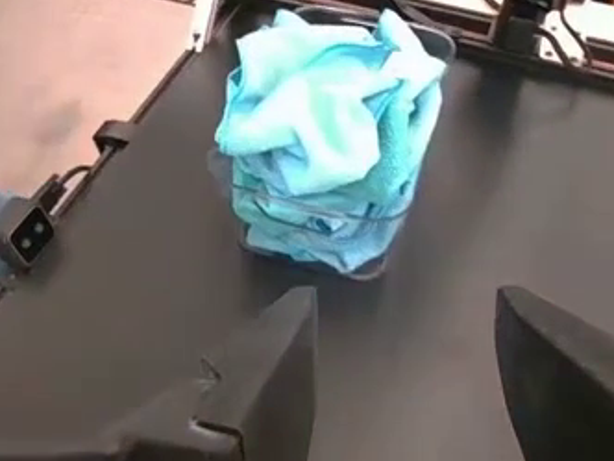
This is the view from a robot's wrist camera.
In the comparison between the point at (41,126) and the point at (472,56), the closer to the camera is the point at (472,56).
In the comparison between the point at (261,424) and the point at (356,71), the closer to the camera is the point at (261,424).
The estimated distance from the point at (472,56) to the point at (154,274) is 461mm.
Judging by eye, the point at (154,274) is 548mm from the camera.
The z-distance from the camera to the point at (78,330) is 517mm.
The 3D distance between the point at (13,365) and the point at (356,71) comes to 361mm.
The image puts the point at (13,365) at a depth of 499mm.
